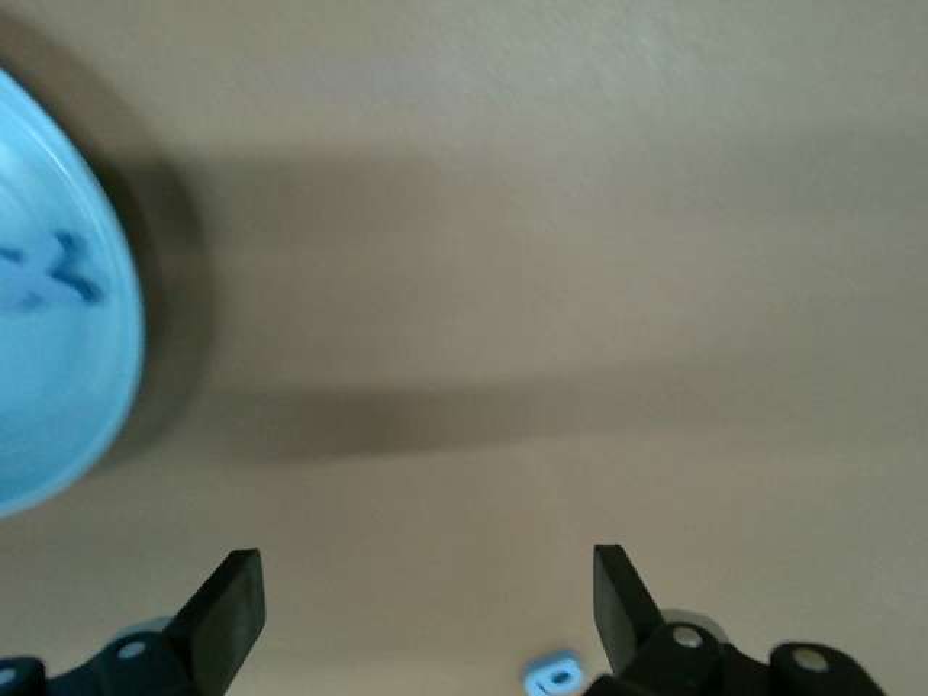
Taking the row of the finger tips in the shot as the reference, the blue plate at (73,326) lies above it.
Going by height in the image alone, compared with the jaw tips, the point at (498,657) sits lower.
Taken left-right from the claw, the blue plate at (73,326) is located 14.4 centimetres to the left.
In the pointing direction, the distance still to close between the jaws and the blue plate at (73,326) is 6.5 centimetres.
